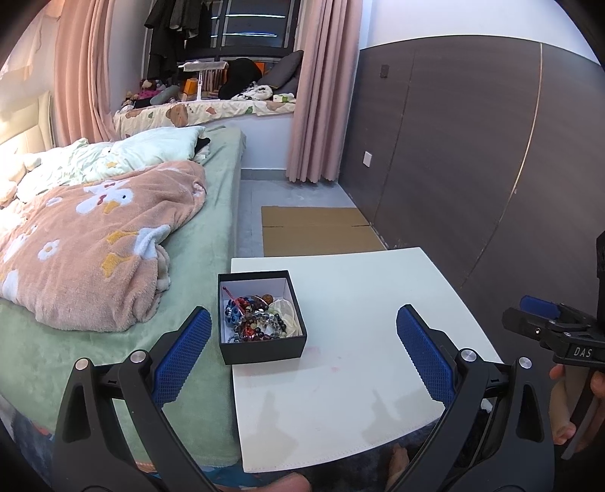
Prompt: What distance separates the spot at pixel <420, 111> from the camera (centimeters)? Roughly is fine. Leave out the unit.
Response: 89

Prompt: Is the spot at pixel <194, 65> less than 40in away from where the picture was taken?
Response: No.

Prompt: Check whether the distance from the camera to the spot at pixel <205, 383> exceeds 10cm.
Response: Yes.

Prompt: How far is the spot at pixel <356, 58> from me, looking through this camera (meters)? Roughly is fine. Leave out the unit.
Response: 1.30

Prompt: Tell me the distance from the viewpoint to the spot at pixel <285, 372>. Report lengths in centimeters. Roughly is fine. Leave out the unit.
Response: 27

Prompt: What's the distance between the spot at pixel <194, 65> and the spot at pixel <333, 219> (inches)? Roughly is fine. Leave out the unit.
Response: 63

